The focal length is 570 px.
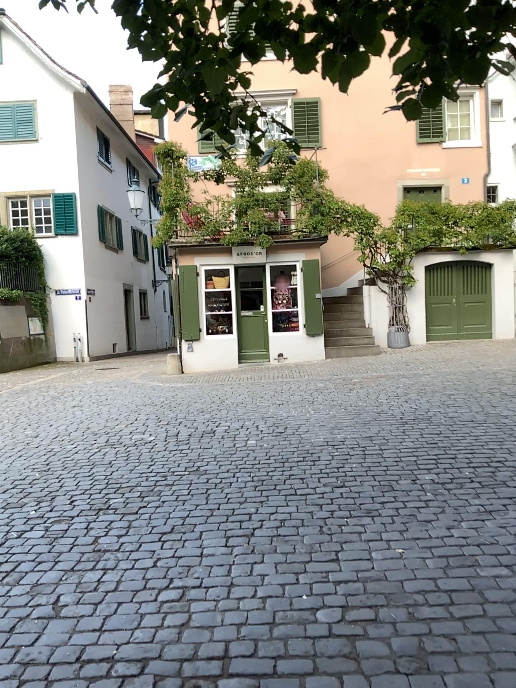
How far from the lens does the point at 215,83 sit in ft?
7.32

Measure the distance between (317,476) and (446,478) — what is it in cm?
104

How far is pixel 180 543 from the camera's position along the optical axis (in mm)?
3658

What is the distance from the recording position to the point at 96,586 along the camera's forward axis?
3.15 meters

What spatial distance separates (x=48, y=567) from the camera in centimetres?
342

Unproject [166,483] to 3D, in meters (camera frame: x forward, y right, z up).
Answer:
(4.89, -0.79, -1.21)

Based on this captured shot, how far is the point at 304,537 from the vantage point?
3633mm

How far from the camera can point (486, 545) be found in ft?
11.0

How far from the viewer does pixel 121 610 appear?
2889mm

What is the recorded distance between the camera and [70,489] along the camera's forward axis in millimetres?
4883

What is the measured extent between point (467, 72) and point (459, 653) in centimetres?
244

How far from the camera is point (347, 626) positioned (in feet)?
8.69

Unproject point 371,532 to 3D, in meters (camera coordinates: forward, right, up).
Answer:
(3.65, 0.71, -1.21)

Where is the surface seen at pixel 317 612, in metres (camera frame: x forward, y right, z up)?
(2.77, 0.28, -1.32)

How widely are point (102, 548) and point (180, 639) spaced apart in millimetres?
1217
